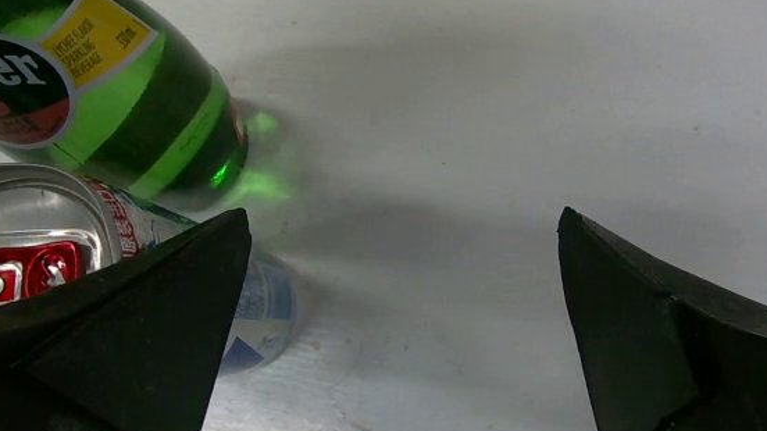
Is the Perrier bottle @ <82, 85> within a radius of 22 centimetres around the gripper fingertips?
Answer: yes
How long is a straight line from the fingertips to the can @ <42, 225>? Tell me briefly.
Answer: Measured from the fingertips, the can @ <42, 225> is 82 millimetres away.
